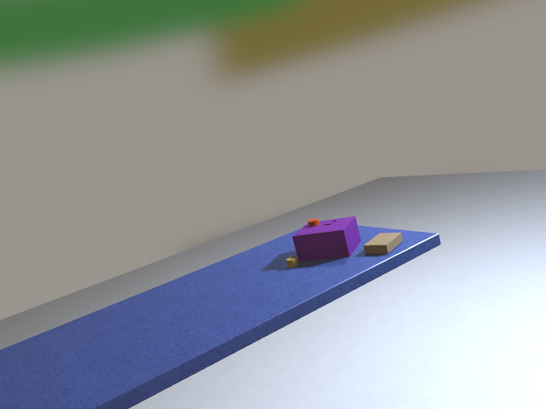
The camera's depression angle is 9°.
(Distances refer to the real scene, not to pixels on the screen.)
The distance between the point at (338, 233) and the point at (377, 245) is 9.7 centimetres.
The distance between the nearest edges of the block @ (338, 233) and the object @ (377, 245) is 3.6 centimetres.
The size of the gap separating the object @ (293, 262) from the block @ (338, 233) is 1.5 centimetres.
